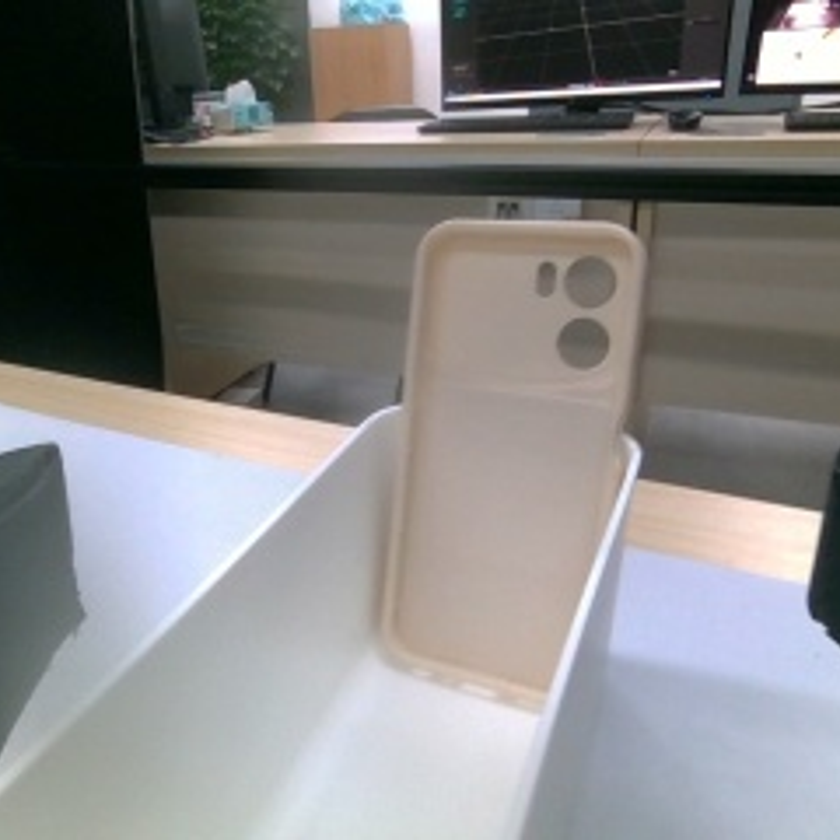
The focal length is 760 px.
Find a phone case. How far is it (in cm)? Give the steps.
Location: (523, 341)
Edge pixels: (489, 688), (535, 221)
Span in pixels = √((535 - 489)² + (688 - 221)²) = 469 px
Real span ≈ 17.1 cm
Distance = focal length · real span / span in pixels = 760 · 17.1 / 469 = 27.7 cm
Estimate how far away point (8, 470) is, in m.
0.083
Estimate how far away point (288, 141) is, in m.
1.641
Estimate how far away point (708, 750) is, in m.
0.260
